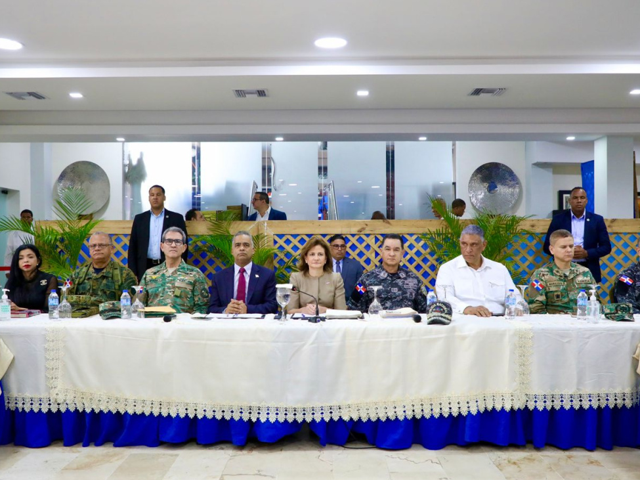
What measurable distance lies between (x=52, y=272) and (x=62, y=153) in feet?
15.9

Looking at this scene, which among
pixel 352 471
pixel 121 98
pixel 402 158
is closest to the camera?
pixel 352 471

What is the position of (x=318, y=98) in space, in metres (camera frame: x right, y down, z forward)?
(-0.02, -1.33, 6.20)

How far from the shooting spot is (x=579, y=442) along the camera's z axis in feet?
10.3

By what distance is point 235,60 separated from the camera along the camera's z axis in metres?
5.23

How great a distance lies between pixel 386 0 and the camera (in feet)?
12.9

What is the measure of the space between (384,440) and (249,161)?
21.0 ft

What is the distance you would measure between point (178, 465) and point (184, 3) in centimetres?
266

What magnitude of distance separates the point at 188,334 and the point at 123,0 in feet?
7.00

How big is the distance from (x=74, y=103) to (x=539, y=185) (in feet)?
22.8

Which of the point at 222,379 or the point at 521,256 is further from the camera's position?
the point at 521,256

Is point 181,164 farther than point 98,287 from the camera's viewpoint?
Yes

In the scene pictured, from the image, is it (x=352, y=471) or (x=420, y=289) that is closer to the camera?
(x=352, y=471)

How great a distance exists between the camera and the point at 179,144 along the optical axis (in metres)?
9.30

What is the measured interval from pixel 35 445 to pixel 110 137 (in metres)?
4.63

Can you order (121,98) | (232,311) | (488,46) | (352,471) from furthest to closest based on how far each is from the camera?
(121,98), (488,46), (232,311), (352,471)

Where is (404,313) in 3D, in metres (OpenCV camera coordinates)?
(0.43, 0.38, 3.37)

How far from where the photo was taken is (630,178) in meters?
7.17

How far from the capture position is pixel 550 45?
4.85m

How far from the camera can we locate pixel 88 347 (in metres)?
3.12

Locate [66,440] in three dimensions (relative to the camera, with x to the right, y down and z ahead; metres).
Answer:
(-1.23, 0.97, 3.18)

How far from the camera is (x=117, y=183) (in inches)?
383

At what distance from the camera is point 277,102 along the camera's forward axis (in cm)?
635
